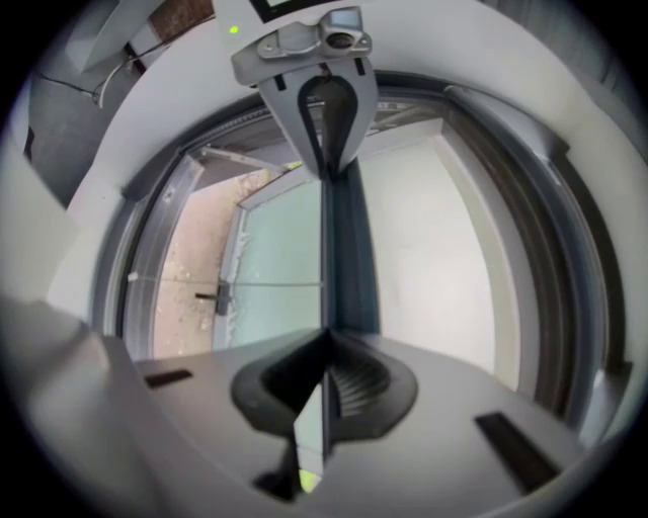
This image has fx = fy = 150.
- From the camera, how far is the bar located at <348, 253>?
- 126 mm
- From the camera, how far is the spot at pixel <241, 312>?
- 427 mm
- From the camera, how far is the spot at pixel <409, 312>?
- 234 mm
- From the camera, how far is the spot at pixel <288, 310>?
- 352 mm
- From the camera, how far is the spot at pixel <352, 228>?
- 131 mm
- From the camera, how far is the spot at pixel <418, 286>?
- 239 mm
